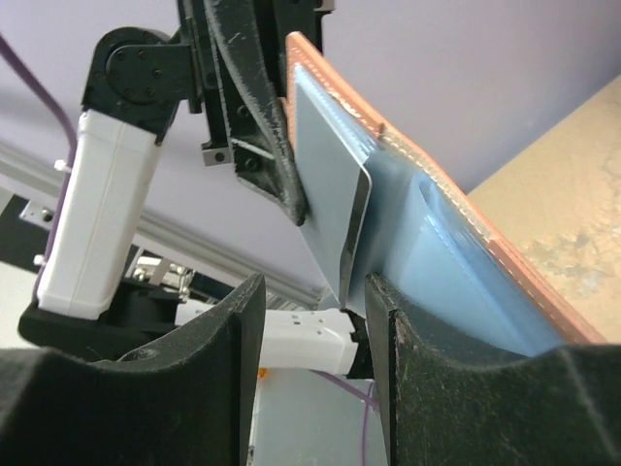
- What is the distance between the camera and the spot at column 371, row 58 (cm)? A rough figure will do. Leave out the unit.
= 50
- How far apart, point to point, are the spot at column 371, row 58 and the spot at column 182, row 281 (cm)? A rough figure will do. Leave out the unit.
= 90
- Quick one: depth of the spot at column 381, row 175 (cm)? A rough figure will do. Leave out the unit.
= 10
- What distance is there between the spot at column 133, row 324 and the spot at column 381, row 175 (cm)? A rough figure will do. Leave out the unit.
= 33
- Not the pixel distance, the real one: how far is the spot at column 303, row 199 from the spot at column 520, row 98 (cm)? A rough figure will do. Leave out the unit.
= 50
